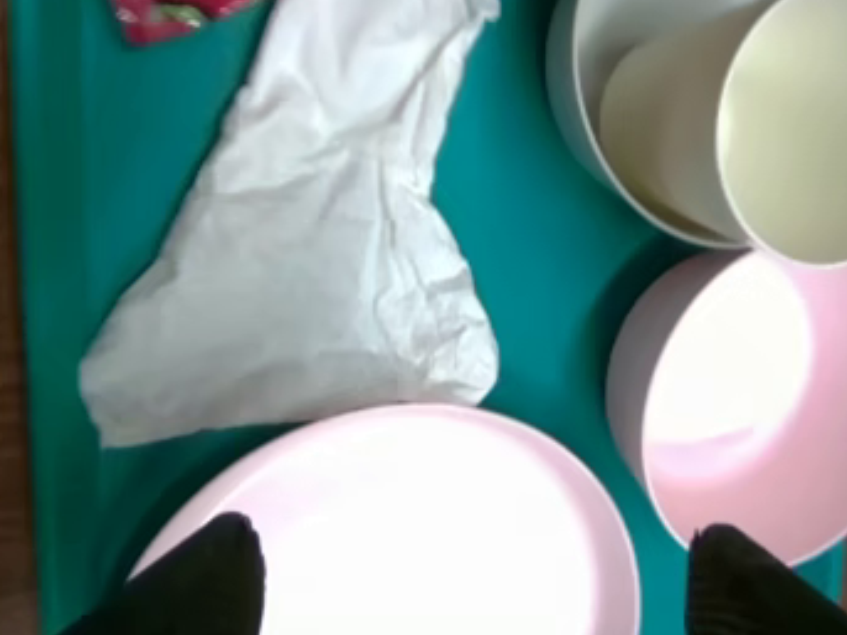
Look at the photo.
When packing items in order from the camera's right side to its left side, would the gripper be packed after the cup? yes
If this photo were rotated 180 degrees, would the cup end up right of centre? no
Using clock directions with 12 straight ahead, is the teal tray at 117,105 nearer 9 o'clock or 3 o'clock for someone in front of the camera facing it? 3 o'clock
